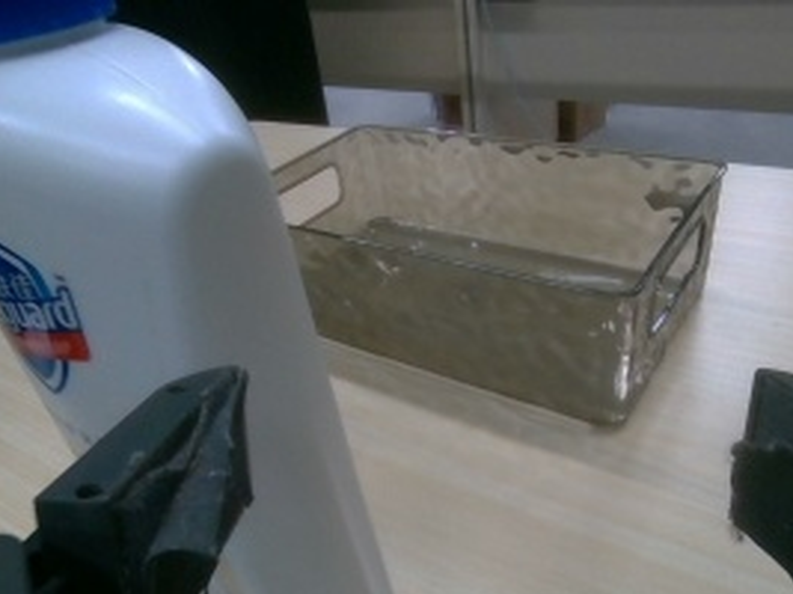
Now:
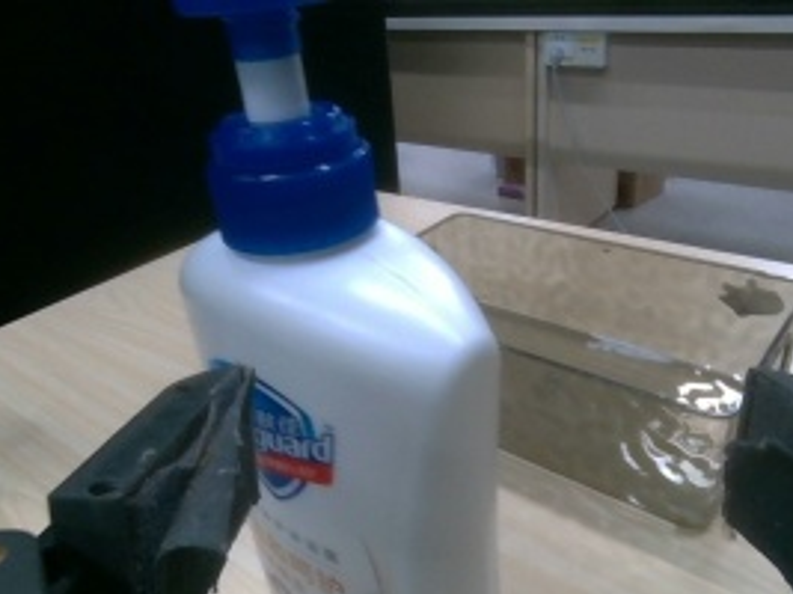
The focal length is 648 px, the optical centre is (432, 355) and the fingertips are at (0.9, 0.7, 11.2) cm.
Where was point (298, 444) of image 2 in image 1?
[40, 309]
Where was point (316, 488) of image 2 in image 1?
[77, 368]
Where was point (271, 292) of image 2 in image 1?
out of view
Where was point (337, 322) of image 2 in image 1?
[33, 127]
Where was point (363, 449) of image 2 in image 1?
[106, 303]
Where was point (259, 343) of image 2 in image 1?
out of view
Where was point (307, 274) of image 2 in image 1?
[3, 75]
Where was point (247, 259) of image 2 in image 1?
out of view
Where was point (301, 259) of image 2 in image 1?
out of view
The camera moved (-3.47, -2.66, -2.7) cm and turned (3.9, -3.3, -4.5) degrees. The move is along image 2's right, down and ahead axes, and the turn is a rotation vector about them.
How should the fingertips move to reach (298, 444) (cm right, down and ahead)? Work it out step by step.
Same point in image 1: (40, 309)
Lens distortion: small
Corrected for the turn = (40, 309) rotated by (-3.9, 3.3, 4.5) degrees = (94, 326)
Shift in x = 94 − 298 = -204 px
Pixels from centre = 94 − 432 = -338 px
Depth = (focal length × move right − pixels from centre × move ahead) ÷ shift = (648 × (-3.47) − (-338) × (-2.7)) ÷ (-204) = (-2248.56 − 912.6) ÷ (-204) = -3161.16 ÷ (-204) = 15.5 cm
Right of the camera = (x − centre x) × depth ÷ focal length = (298 − 432) × 15.5 ÷ 648 = -3.2 cm
Down from the camera = (y − centre y) × depth ÷ focal length = (444 − 355) × 15.5 ÷ 648 = 2.1 cm
Offset = (right, down, depth) − fingertips = (-3.2, 2.1, 15.5) − (0.9, 0.7, 11.2) = (-4.1, 1.4, 4.3) cm
Between the fingers? no
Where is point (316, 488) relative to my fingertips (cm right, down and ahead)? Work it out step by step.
Same point in image 1: (77, 368)
Lens distortion: small
Corrected for the turn = (77, 368) rotated by (-3.9, 3.3, 4.5) degrees = (122, 385)
Shift in x = 122 − 316 = -194 px
Pixels from centre = 122 − 432 = -310 px
Depth = (focal length × move right − pixels from centre × move ahead) ÷ shift = (648 × (-3.47) − (-310) × (-2.7)) ÷ (-194) = (-2248.56 − 837) ÷ (-194) = -3085.56 ÷ (-194) = 15.9 cm
Right of the camera = (x − centre x) × depth ÷ focal length = (316 − 432) × 15.9 ÷ 648 = -2.8 cm
Down from the camera = (y − centre y) × depth ÷ focal length = (488 − 355) × 15.9 ÷ 648 = 3.3 cm
Offset = (right, down, depth) − fingertips = (-2.8, 3.3, 15.9) − (0.9, 0.7, 11.2) = (-3.7, 2.6, 4.7) cm
Between the fingers? no
